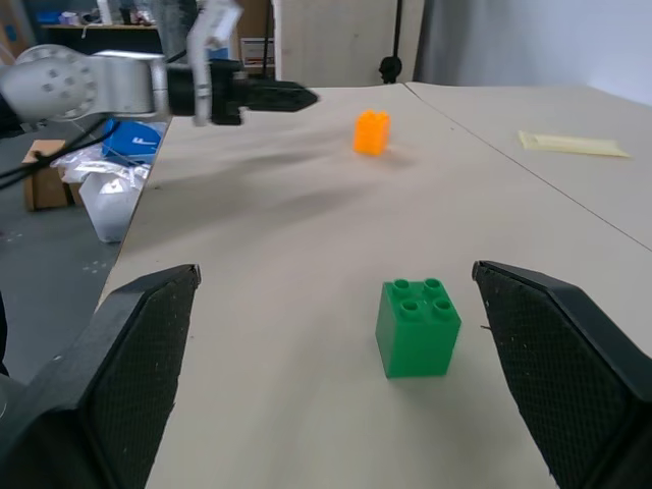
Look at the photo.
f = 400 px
The distance from the camera to the spot at pixel x=368, y=188 exceeds that to the spot at pixel x=292, y=435 by 209 mm.
The distance from the spot at pixel x=138, y=268 to the spot at pixel x=336, y=214 is 159 mm.
The distance between the lens and the spot at pixel x=138, y=268 is 272 mm.
Looking through the camera, the spot at pixel x=336, y=214 is about 339 mm away.
Looking through the camera, the spot at pixel x=224, y=197 is about 361 mm away.
From the viewpoint of this photo, the spot at pixel x=175, y=310 is 86 mm away.
Judging by eye, the spot at pixel x=313, y=98 is 402 mm from the camera.
